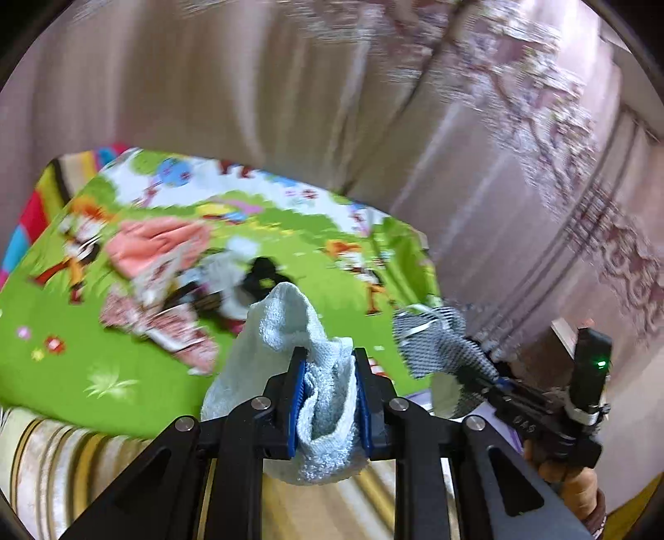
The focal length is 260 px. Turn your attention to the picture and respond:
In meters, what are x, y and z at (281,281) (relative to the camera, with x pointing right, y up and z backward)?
(-0.069, 0.008, -0.379)

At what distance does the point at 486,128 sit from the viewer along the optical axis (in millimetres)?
550

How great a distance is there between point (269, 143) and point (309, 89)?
0.18 meters

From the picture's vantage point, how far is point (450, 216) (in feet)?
2.57

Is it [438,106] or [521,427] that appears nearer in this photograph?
[521,427]

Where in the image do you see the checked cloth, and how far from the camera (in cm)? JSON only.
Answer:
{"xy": [436, 345], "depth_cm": 22.0}

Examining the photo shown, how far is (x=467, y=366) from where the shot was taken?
214 mm

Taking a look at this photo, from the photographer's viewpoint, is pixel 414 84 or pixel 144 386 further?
pixel 414 84

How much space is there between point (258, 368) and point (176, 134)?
2.065 ft

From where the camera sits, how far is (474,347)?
0.22m

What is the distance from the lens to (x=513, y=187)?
0.70 meters

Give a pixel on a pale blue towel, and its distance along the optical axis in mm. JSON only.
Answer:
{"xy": [291, 341], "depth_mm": 127}

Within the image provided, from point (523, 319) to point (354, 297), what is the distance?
1.60 m

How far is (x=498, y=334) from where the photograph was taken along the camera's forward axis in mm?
1553

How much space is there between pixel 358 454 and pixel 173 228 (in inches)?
16.13

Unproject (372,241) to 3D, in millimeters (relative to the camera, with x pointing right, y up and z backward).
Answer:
(129, 129, -708)

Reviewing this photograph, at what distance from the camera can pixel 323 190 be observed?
0.76 m

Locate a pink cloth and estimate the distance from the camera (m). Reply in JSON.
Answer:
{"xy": [154, 245], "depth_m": 0.326}

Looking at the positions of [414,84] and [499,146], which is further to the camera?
[499,146]

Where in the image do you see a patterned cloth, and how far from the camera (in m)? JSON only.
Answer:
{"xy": [158, 324], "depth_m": 0.243}

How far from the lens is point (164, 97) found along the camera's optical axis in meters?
0.37
